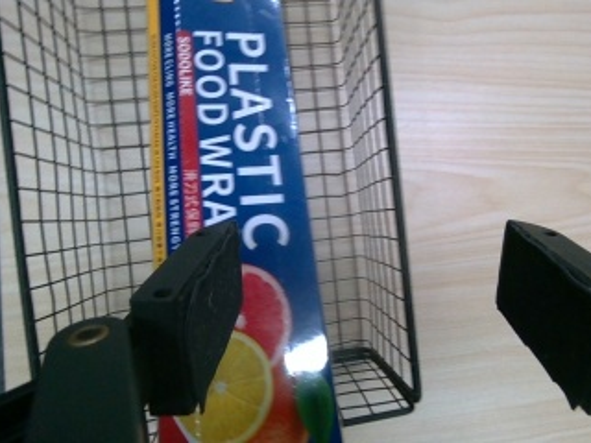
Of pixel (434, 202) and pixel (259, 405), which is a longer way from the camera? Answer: pixel (434, 202)
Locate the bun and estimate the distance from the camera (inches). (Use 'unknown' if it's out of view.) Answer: unknown
